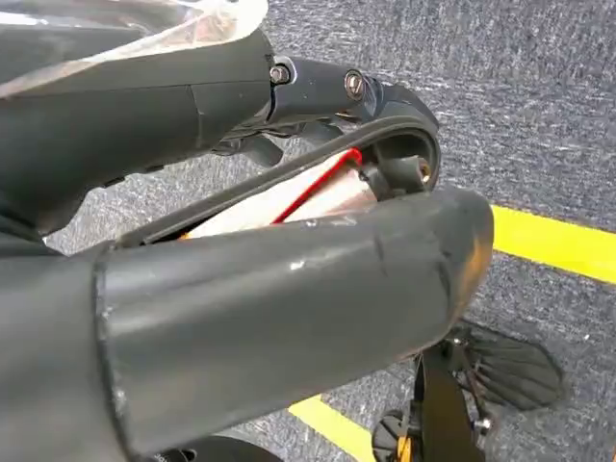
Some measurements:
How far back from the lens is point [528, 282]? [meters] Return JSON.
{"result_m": 0.476}

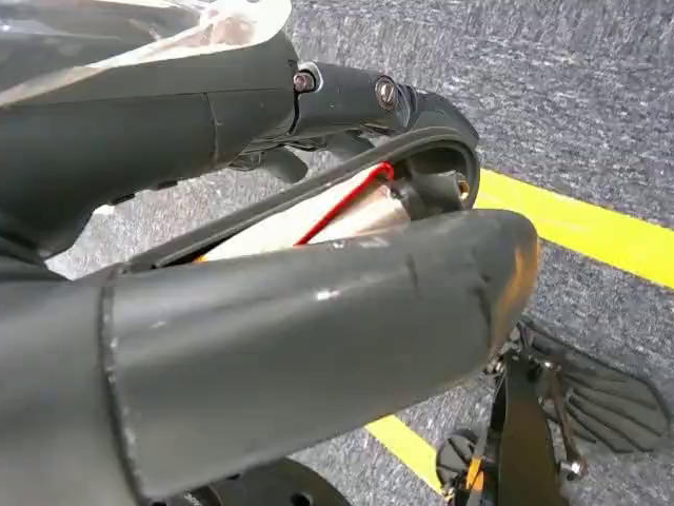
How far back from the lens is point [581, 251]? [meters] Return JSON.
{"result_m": 0.470}

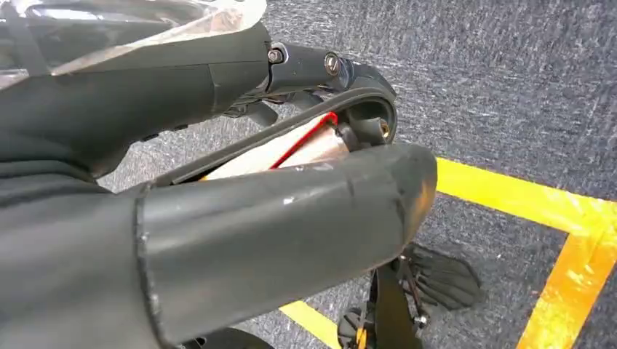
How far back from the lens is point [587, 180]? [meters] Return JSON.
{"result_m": 0.408}

